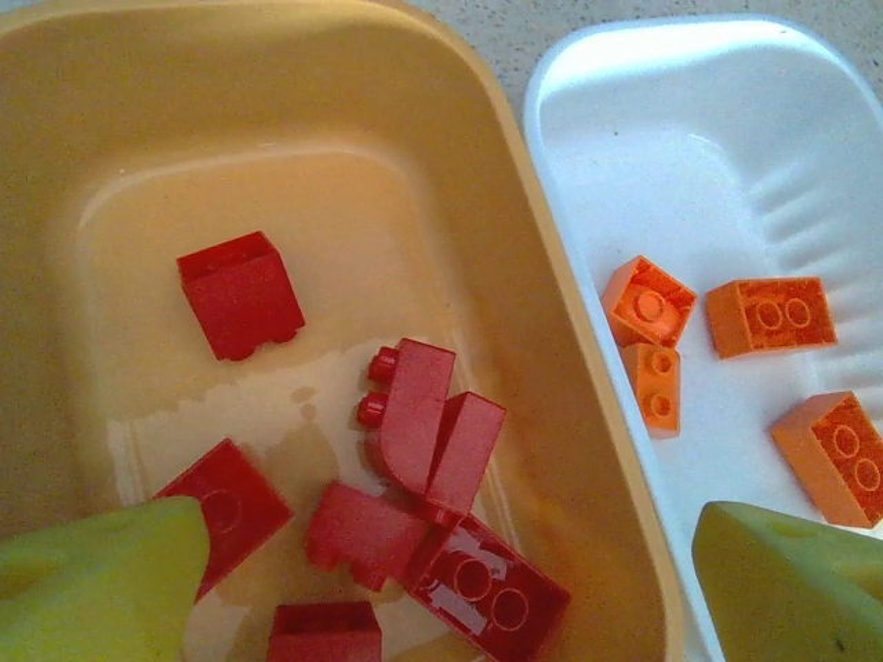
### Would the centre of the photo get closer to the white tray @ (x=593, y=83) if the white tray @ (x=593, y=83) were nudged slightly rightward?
No

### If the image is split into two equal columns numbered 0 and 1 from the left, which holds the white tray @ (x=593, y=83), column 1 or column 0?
Column 1

